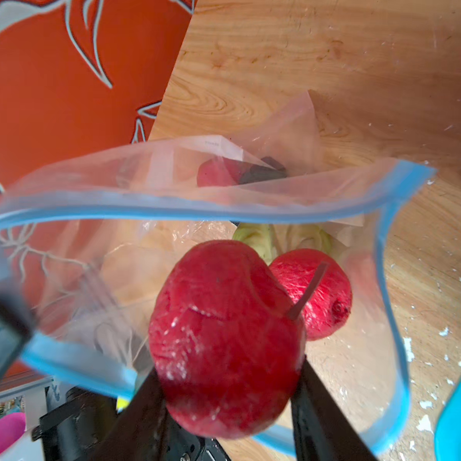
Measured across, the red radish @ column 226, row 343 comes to 4.7 cm.
